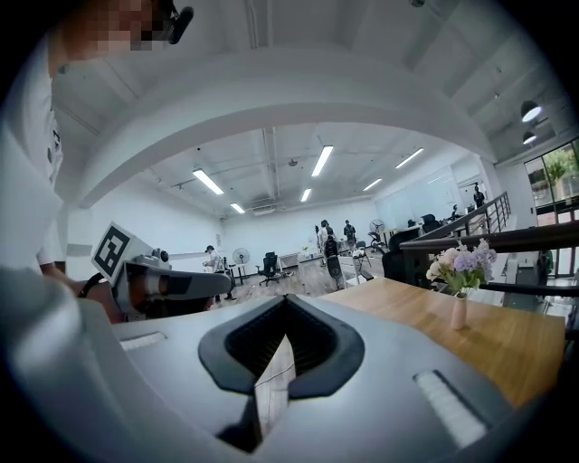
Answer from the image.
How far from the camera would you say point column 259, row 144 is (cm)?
Point column 259, row 144 sits about 266.5 cm away.
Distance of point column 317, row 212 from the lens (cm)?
The depth is 541.3 cm.
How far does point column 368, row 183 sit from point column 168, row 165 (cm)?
I'd say 669.8 cm.
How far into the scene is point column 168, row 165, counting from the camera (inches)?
Looks like 88.1 in.
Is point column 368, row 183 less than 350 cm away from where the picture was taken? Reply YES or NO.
NO
